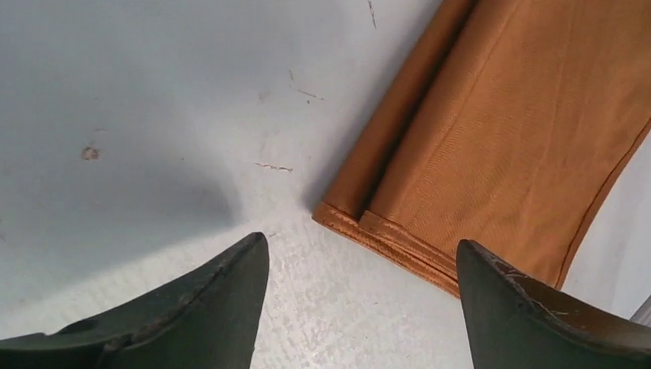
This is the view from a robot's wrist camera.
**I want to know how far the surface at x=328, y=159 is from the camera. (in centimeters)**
17 cm.

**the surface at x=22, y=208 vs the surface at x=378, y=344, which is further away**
The surface at x=378, y=344.

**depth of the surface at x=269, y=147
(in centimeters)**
15 cm.

